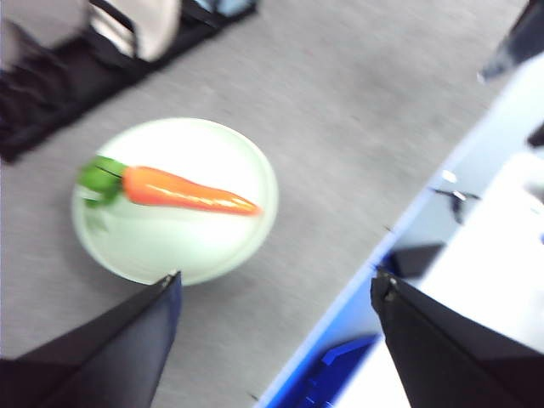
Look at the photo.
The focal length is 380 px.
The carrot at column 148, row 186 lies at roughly 40.1 cm from the camera.
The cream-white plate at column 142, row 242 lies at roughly 39.9 cm from the camera.
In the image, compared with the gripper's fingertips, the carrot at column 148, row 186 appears higher.
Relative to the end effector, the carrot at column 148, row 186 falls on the left.
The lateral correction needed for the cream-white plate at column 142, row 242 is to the left.
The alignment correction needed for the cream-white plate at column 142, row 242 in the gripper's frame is 14.0 cm left and 10.5 cm down.
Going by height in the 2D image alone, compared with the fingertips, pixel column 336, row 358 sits lower.
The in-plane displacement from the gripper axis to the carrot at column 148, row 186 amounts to 13.5 cm left and 5.1 cm down.
